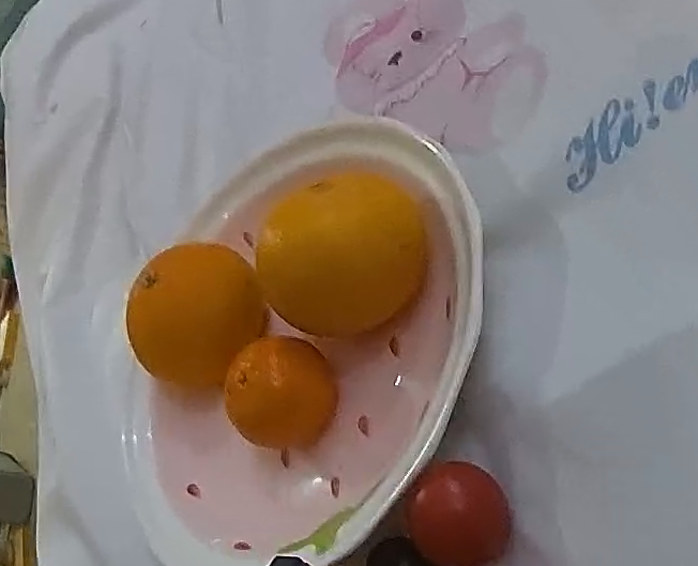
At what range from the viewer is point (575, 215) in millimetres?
199

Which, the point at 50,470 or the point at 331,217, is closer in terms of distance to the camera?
the point at 331,217

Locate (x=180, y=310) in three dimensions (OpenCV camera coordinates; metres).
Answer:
(-0.070, 0.009, 0.267)

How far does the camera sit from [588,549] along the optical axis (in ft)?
0.509

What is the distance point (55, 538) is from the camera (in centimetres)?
33.4

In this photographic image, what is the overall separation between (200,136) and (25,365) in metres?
2.053

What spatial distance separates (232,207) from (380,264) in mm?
124

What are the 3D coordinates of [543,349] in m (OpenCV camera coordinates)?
(0.057, 0.019, 0.189)

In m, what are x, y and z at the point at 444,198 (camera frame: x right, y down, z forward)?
(0.033, -0.030, 0.232)

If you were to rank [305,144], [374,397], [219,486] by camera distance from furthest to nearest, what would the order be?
[305,144] → [219,486] → [374,397]

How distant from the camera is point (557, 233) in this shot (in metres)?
0.202

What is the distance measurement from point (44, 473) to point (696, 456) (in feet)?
1.187

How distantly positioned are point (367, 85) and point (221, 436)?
0.567ft

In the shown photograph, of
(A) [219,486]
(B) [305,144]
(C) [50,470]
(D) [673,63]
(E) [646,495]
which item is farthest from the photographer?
(C) [50,470]

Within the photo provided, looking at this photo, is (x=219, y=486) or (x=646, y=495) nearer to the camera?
(x=646, y=495)

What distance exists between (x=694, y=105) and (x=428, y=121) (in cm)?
11.6

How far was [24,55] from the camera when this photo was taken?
537 mm

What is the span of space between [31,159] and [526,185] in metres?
0.435

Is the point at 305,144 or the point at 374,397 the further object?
the point at 305,144

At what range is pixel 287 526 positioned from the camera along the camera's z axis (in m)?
0.234

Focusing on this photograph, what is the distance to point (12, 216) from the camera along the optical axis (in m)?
0.496

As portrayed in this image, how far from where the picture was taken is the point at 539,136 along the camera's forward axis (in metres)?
0.221

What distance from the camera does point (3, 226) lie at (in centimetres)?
81.3
